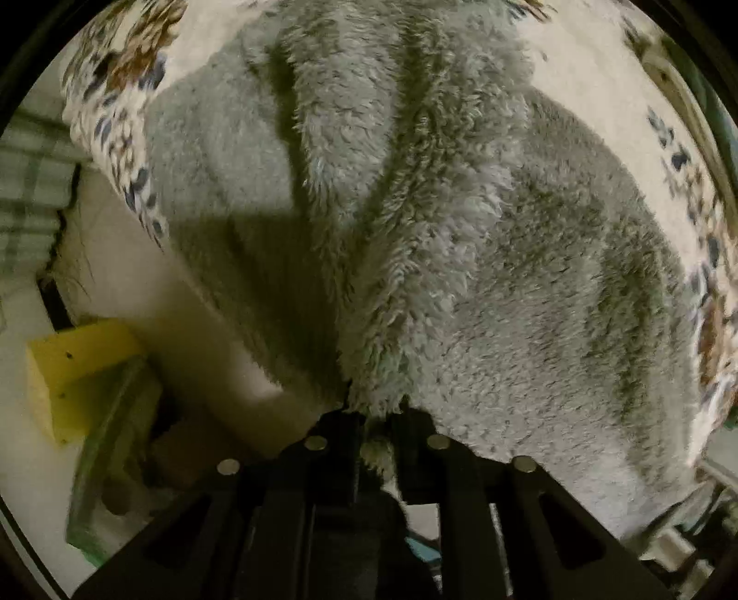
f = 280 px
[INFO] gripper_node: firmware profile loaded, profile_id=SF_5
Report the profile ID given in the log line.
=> The profile ID is SF_5.
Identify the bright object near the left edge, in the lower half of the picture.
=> It is a yellow, box-like object.
Please determine how far apart the point located at <415, 240> and the spot at pixel <413, 184> are. Round it. Write numbers in words.
=> Two centimetres
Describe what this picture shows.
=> A black gripper is at a fuzzy grey-green cloth lying over floral-patterned fabric, with a yellow object and other items down at the left.
From the camera, how far is the spot at pixel <410, 109>? Round it. Write numbers in words.
=> Eight centimetres
What's the camera's distance to the spot at pixel <527, 240>? Round it. Write numbers in words.
=> Ten centimetres
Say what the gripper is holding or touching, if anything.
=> A fuzzy grey-green cloth
From this vantage point, how far off is the point located at <415, 240>? Round it. Write numbers in words.
=> Nine centimetres
